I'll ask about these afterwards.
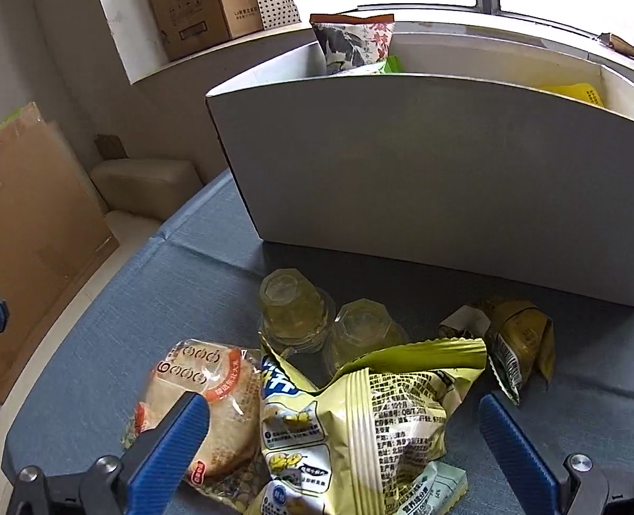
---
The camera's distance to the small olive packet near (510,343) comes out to 5 inches.
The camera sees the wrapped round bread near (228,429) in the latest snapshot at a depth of 5 inches.
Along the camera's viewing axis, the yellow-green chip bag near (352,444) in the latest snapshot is 3 inches out.
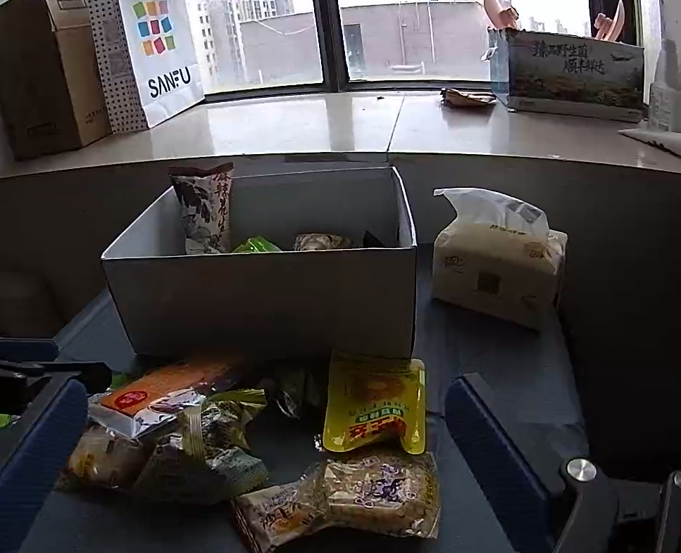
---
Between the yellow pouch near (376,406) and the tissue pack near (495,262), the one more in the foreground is the yellow pouch.
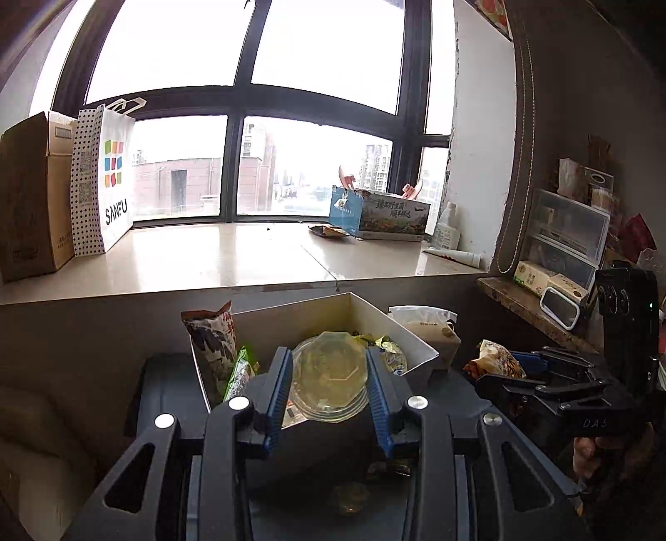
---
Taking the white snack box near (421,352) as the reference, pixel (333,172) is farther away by 25 inches.
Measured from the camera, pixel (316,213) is 41 inches away.
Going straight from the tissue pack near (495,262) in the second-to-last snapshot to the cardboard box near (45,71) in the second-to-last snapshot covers 37 inches.
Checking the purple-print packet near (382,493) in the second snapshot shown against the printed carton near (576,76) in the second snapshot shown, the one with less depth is the purple-print packet.
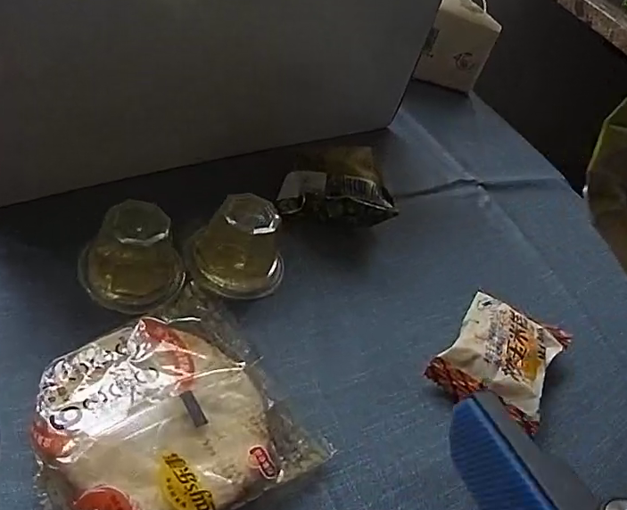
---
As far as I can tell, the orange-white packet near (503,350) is 10 inches from the camera.
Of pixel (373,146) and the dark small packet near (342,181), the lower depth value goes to the dark small packet near (342,181).
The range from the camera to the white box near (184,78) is 10 inches.
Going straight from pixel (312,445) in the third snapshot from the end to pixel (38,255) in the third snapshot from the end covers 32 inches.
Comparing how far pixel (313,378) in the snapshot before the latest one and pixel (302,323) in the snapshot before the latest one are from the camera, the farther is pixel (302,323) in the snapshot before the latest one.
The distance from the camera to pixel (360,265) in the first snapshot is 8 inches.
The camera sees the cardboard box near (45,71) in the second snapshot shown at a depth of 27 inches.
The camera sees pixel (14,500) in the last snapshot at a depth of 6 inches.
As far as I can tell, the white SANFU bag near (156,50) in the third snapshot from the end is 34 inches from the camera.
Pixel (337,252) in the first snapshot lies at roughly 9 inches from the camera.
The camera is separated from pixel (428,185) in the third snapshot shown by 38 inches.
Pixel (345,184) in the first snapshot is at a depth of 7 inches.
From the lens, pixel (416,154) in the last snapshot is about 15 inches away.
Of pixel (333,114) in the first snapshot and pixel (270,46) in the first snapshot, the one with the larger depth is pixel (270,46) in the first snapshot.
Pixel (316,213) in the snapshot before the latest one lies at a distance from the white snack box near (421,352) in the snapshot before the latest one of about 32 inches.
